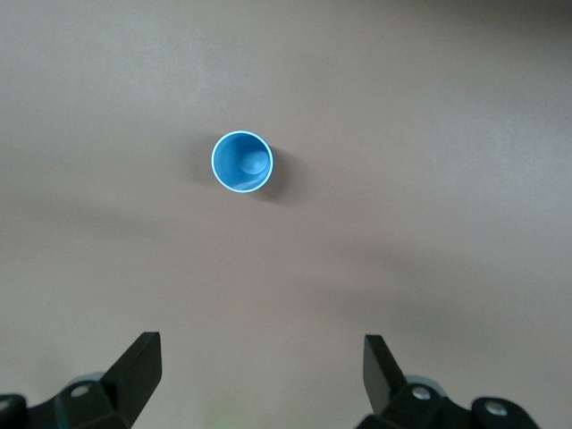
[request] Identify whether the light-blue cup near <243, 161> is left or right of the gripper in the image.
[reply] left
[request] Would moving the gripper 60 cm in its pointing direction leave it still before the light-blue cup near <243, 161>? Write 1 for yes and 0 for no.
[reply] 0
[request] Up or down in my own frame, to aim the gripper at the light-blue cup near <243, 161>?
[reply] up
